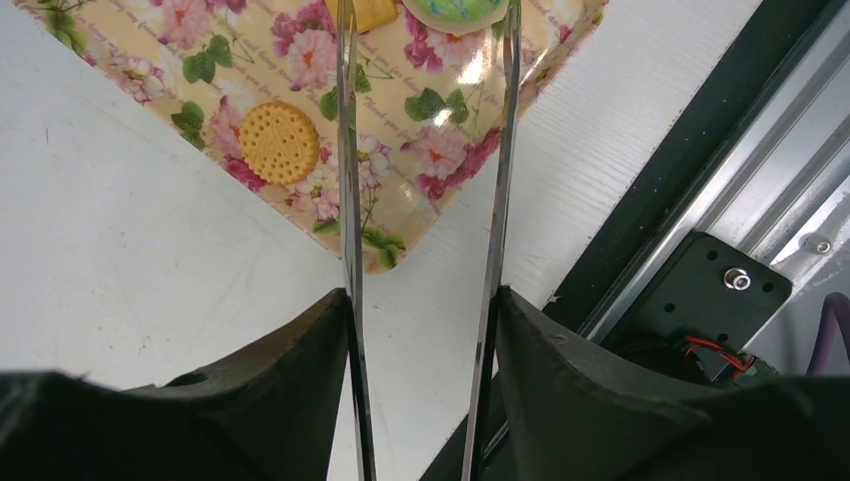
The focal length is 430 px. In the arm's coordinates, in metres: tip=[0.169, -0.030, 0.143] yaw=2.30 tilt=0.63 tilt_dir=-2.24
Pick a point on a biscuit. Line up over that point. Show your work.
Biscuit: pixel (279, 140)
Going straight down, the gripper lands at: (449, 219)
Offset right in the image ≈ -0.100 m
Offset up in the image ≈ 0.049 m
Image right, in the arm's axes = (cos(yaw), sin(yaw)) = (cos(2.30), sin(2.30)) = (-0.666, 0.746)
Image up, in the arm's axes = (-sin(yaw), cos(yaw)) = (-0.746, -0.666)
Move = offset right * image right + offset up * image up = -0.100 * (-0.666, 0.746) + 0.049 * (-0.746, -0.666) = (0.030, -0.107) m
Goal = tip + move = (0.169, -0.030) + (0.030, -0.107) = (0.199, -0.137) m
Length of the move = sqrt(0.030^2 + (-0.107)^2) = 0.111 m
Already lined up (within 0.02 m)? 0.111 >= 0.02, so no
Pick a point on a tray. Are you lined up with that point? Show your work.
Tray: pixel (207, 57)
Going straight down, the gripper lands at: (449, 219)
Offset right in the image ≈ -0.145 m
Offset up in the image ≈ 0.097 m
Image right, in the arm's axes = (cos(yaw), sin(yaw)) = (cos(2.30), sin(2.30)) = (-0.666, 0.746)
Image up, in the arm's axes = (-sin(yaw), cos(yaw)) = (-0.746, -0.666)
Move = offset right * image right + offset up * image up = -0.145 * (-0.666, 0.746) + 0.097 * (-0.746, -0.666) = (0.024, -0.173) m
Goal = tip + move = (0.169, -0.030) + (0.024, -0.173) = (0.193, -0.203) m
Length of the move = sqrt(0.024^2 + (-0.173)^2) = 0.175 m
Lined up (within 0.02 m)? 0.175 >= 0.02, so no
